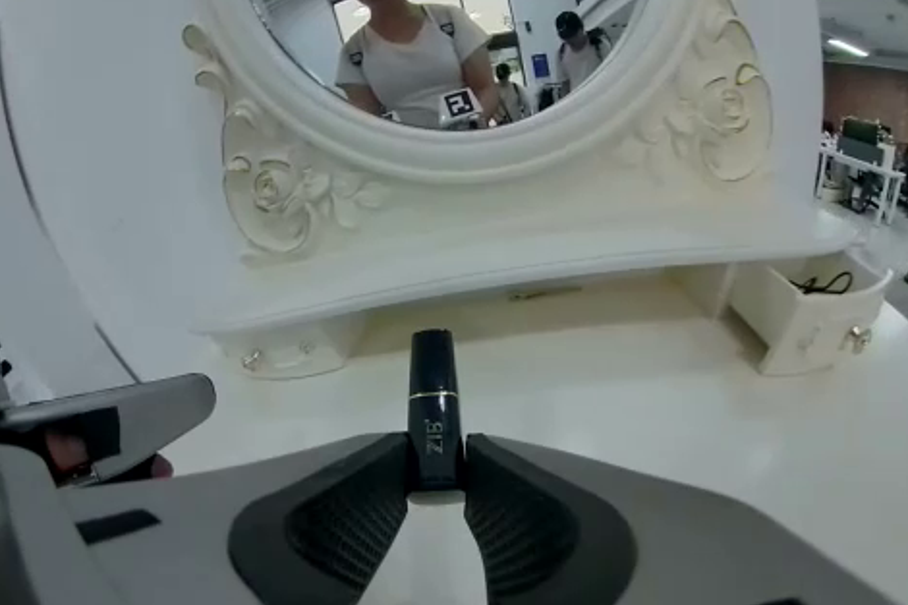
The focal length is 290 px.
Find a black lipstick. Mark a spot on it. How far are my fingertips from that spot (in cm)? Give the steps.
Where the fingertips would meet: pixel (422, 429), depth: about 10.7 cm
Black lipstick: pixel (435, 391), depth: about 12.1 cm
Ahead = object depth - fingertip depth = 12.1 - 10.7 = 1.4 cm
Right of the fingertips: about 0.5 cm
Down from the fingertips: about -1.1 cm
Straight-line distance = sqrt(ahead^2 + right^2 + down^2) = sqrt(1.4^2 + 0.5^2 + (-1.1)^2) = 1.8 cm
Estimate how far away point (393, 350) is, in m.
0.312
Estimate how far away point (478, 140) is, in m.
0.259
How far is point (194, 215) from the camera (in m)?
0.369
